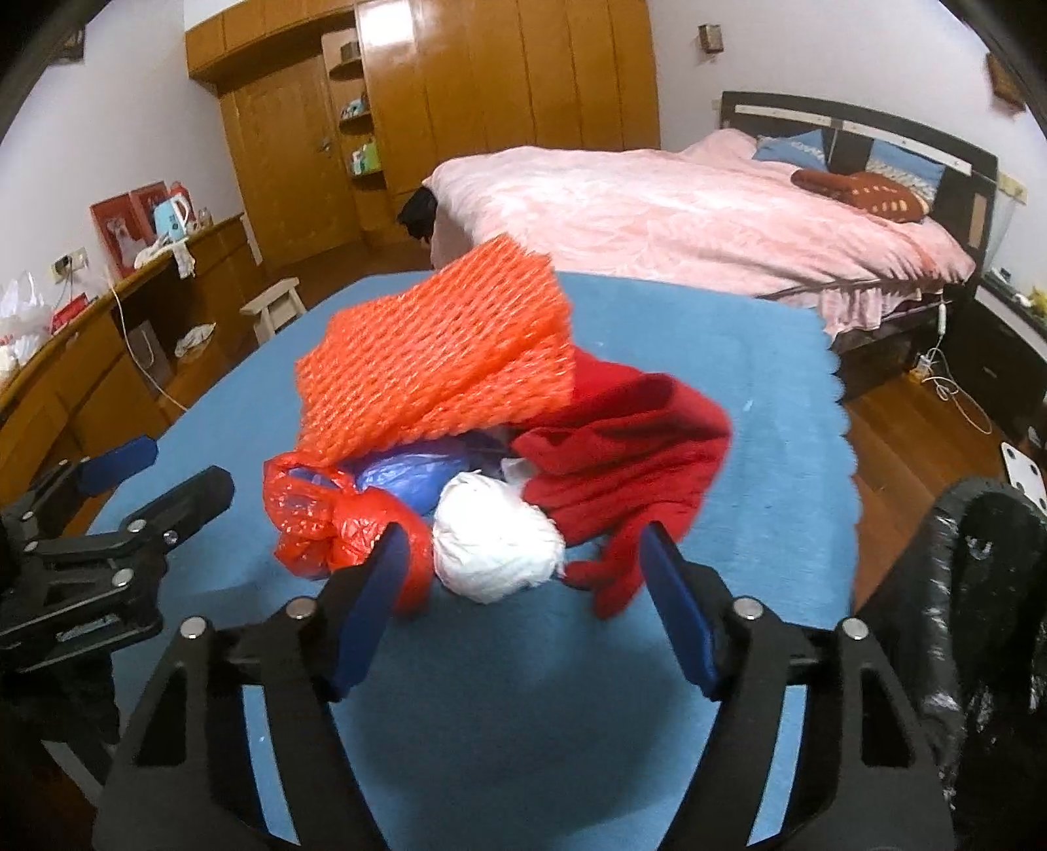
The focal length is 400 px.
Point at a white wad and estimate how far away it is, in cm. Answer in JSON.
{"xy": [491, 550], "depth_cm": 14.7}
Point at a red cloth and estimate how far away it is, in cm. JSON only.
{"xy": [629, 452], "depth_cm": 13.5}
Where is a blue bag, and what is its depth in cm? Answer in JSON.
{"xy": [406, 478], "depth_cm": 18.3}
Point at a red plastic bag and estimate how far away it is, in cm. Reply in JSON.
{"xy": [321, 518], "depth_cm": 15.0}
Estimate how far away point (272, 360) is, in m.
0.376
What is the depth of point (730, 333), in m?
0.304
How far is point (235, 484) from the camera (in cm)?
23.6
